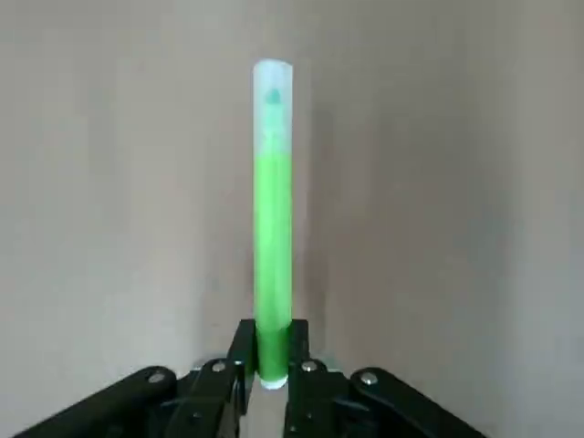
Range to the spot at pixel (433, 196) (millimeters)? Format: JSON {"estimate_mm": 249}
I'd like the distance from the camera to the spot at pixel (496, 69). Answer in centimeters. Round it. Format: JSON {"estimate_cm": 25}
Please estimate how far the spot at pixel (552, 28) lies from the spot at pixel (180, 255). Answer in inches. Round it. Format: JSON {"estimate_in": 12}
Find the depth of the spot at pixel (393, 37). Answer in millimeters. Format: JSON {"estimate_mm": 249}
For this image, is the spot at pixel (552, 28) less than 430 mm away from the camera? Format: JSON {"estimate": true}
